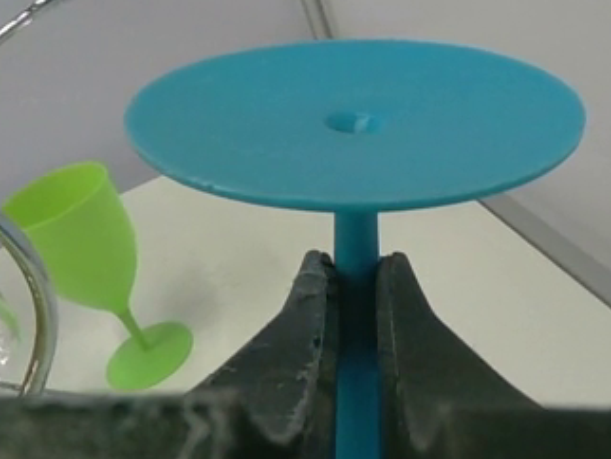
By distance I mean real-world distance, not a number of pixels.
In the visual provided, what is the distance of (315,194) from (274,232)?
0.62 meters

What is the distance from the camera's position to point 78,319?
2.329 feet

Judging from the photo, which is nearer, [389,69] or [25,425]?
[25,425]

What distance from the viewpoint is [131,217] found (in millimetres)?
844

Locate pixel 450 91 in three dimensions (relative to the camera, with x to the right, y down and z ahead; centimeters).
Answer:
(2.6, -2.5, 12.9)

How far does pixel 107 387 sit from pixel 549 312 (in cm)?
35.2

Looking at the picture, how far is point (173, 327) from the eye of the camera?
2.123 feet

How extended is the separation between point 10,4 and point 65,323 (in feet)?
1.24

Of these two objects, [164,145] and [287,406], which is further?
[164,145]

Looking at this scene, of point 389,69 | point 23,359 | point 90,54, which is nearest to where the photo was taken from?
point 389,69

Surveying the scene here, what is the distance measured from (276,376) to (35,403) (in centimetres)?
5.1

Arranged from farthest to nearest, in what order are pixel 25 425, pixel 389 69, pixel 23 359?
pixel 23 359 → pixel 389 69 → pixel 25 425

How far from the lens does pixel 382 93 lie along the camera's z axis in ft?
0.43

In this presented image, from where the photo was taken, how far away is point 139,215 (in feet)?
2.77

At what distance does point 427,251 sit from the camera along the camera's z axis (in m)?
0.62

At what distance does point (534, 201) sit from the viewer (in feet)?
2.02

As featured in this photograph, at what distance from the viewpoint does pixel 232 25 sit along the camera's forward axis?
930mm

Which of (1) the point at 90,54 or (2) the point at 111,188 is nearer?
(2) the point at 111,188

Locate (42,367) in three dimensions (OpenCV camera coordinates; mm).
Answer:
(-112, 58, 331)

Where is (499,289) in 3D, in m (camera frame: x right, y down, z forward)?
(0.149, 0.045, 0.557)

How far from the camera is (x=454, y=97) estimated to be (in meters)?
0.13

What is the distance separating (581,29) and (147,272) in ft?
1.55

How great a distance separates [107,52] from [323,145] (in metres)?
0.84
